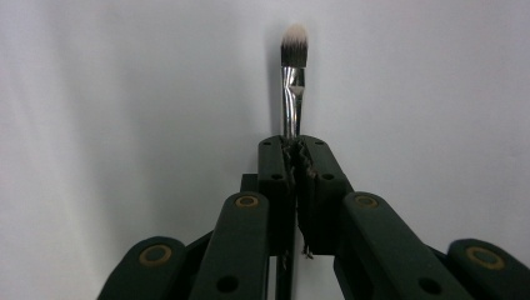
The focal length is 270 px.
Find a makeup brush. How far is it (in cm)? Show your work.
Position in the image: (295, 36)
Opposite edges: (294, 25), (294, 138)
Size in pixels = 138 - 25 = 113 px
Real size ≈ 4.0 cm
Depth = focal length * real size / size in pixels = 270 * 4.0 / 113 = 9.6 cm
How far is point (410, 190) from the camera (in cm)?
11.2
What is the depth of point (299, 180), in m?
0.087
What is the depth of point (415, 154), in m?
0.109
